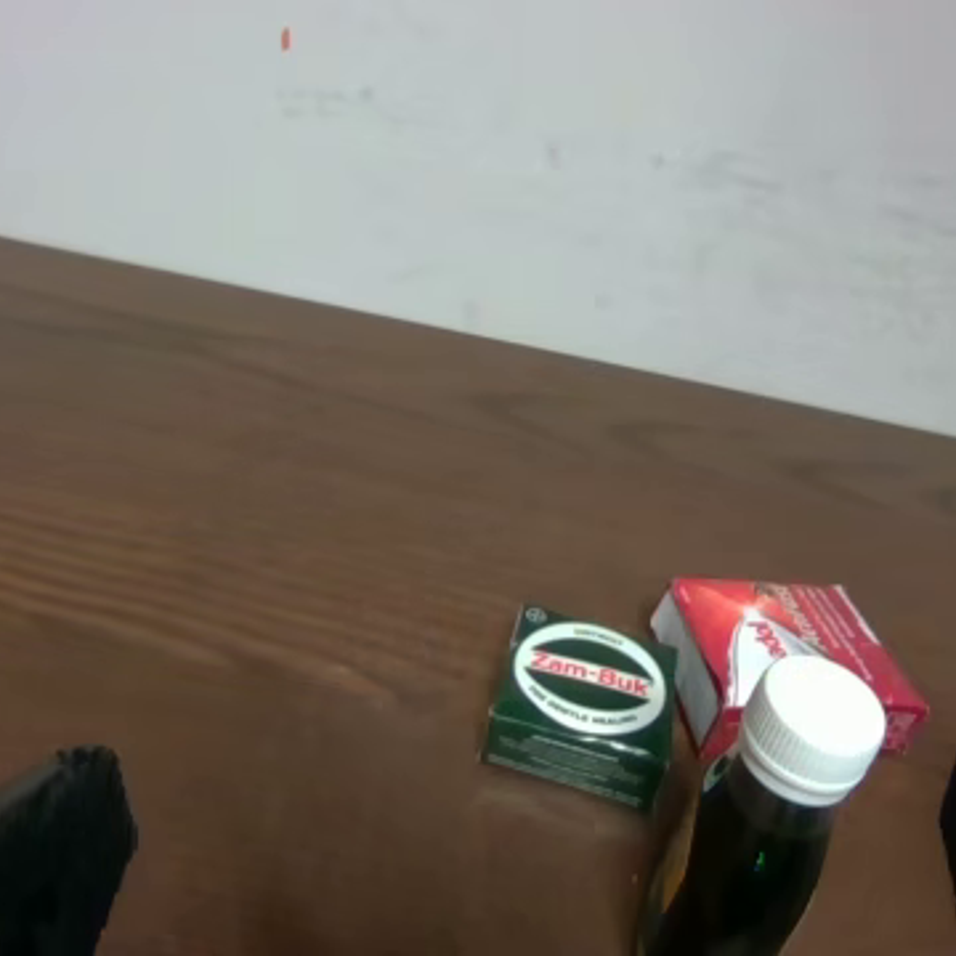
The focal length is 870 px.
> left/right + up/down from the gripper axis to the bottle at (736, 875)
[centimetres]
right: 5.3, then down: 10.2
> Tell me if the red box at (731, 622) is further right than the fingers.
yes
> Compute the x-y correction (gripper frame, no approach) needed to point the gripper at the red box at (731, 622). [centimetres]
right: 8.4, then down: 12.5
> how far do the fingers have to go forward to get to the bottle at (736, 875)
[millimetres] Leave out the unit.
72
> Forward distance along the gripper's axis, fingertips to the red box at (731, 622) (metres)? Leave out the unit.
0.206
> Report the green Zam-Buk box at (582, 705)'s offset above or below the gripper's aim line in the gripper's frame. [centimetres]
down: 12.8
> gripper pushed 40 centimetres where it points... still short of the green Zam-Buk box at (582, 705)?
no
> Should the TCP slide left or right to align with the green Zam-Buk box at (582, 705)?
right
